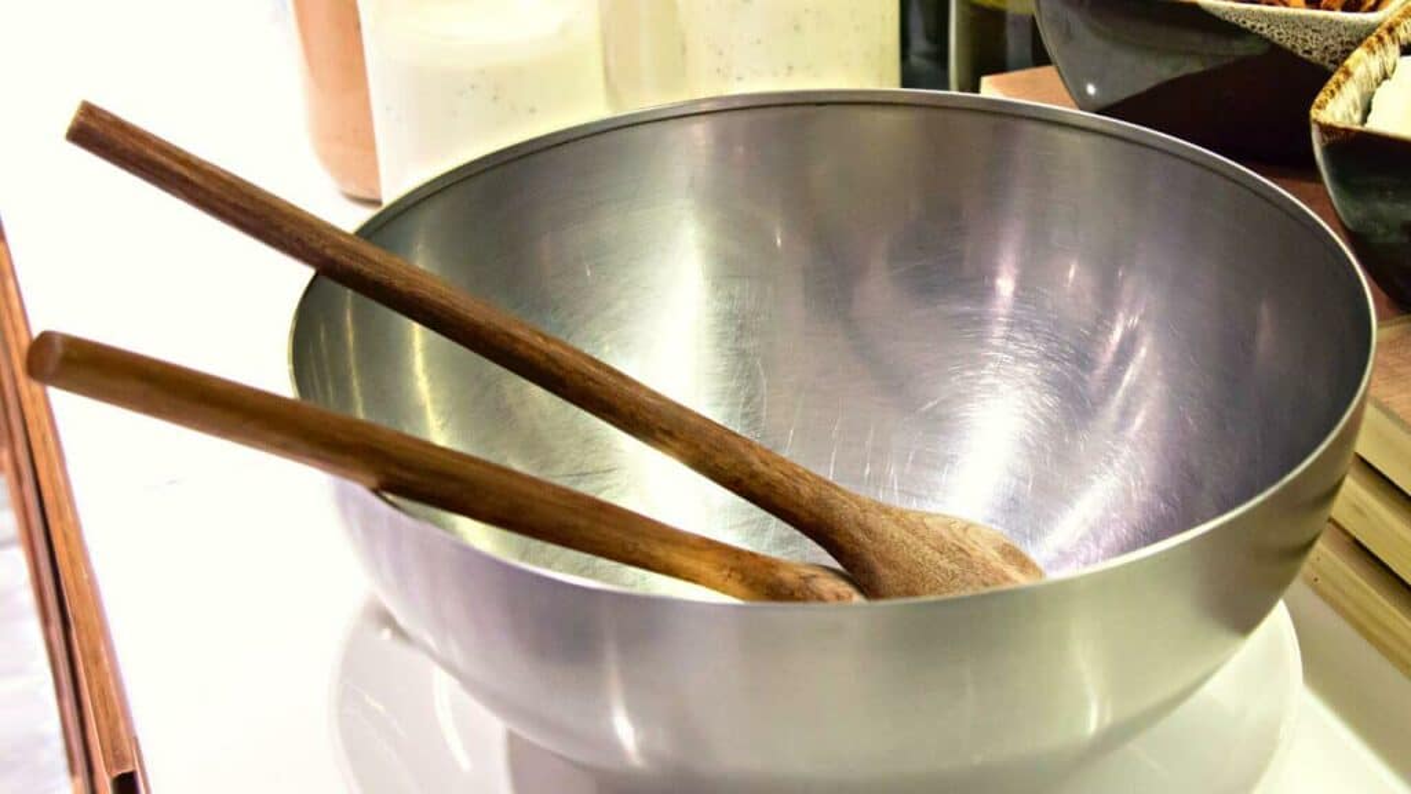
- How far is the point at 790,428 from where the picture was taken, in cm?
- I'd say 69.6 centimeters.
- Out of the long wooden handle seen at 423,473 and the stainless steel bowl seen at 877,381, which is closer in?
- Should be the long wooden handle.
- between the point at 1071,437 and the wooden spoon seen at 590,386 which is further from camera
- The point at 1071,437, by depth.
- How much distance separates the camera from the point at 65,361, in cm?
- Its depth is about 44.2 centimeters.
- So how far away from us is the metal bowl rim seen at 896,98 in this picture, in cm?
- Close to 66.2 centimeters.
